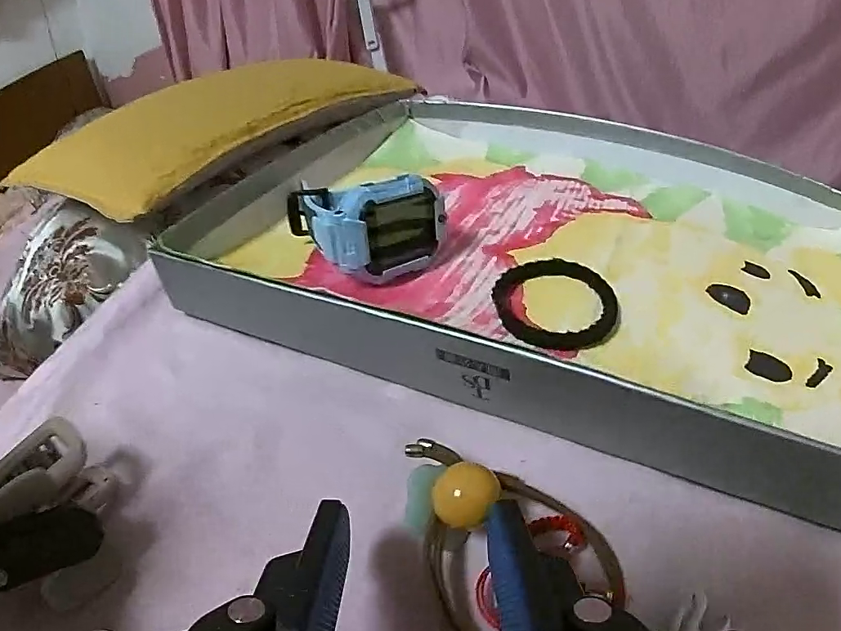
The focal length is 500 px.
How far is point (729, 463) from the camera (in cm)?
12.4
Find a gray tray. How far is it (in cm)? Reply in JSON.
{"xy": [833, 487], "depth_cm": 10.6}
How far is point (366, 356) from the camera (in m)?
0.175
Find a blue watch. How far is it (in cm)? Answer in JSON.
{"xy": [378, 233], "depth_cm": 20.4}
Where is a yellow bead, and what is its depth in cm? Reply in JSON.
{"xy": [465, 491], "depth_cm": 12.7}
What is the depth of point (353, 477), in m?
0.156
